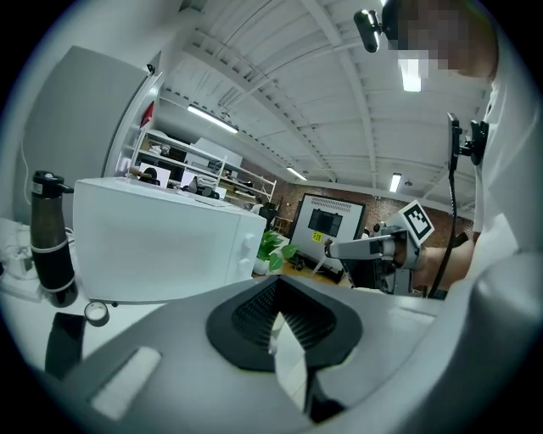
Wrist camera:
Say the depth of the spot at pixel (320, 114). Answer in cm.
Approximately 192.5 centimetres
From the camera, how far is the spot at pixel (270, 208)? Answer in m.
Approximately 2.946 metres
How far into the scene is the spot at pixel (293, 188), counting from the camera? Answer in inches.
Approximately 212.8 inches
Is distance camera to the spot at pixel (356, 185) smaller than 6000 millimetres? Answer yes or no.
Yes
